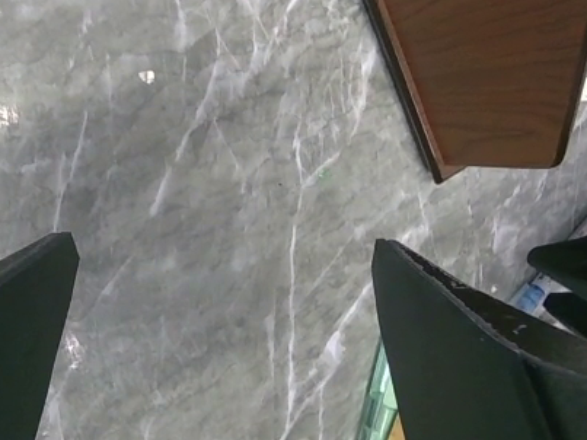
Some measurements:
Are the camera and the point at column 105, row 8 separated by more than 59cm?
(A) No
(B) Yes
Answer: A
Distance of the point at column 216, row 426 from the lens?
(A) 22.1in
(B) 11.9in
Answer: B
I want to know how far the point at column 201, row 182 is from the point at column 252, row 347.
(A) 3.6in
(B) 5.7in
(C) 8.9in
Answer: A
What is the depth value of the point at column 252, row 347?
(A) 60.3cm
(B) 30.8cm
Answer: B
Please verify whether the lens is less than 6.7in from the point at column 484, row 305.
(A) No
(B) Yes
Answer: B
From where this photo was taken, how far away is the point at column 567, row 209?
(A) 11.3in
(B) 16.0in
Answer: B
